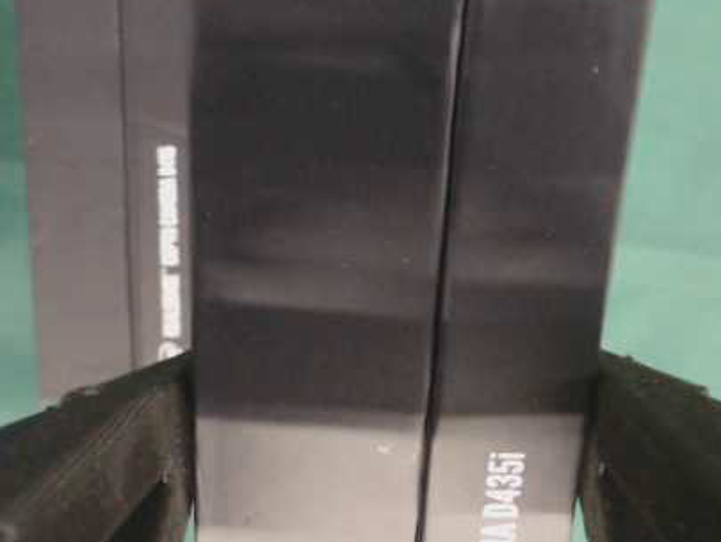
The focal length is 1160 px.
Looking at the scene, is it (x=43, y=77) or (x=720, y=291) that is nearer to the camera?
(x=43, y=77)

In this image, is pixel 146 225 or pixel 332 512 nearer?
pixel 332 512

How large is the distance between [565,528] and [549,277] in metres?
0.04

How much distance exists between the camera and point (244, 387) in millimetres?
141

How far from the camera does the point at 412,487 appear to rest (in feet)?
0.48

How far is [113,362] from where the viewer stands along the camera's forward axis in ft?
1.21

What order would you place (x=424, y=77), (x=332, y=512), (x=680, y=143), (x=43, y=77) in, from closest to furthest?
(x=424, y=77), (x=332, y=512), (x=43, y=77), (x=680, y=143)

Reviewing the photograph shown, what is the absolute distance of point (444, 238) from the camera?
132 millimetres

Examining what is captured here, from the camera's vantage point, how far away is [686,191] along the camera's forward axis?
0.43m

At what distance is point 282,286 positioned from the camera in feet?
0.44

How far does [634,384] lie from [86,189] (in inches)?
10.21

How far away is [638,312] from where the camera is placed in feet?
1.46

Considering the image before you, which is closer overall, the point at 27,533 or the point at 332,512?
the point at 27,533

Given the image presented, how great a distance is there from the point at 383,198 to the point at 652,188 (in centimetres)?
32.6

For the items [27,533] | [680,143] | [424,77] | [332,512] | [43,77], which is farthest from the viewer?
[680,143]

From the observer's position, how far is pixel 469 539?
14.9cm

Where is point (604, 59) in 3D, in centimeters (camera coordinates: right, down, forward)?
(2.5, -2.2, 12.0)

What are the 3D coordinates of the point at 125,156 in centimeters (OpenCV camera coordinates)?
(-7.1, -3.5, 35.6)

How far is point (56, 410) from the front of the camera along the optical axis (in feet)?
0.41

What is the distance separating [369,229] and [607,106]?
0.095 ft

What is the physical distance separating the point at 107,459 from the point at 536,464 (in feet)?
0.19

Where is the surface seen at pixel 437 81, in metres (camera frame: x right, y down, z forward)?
(0.008, -0.019, 0.120)
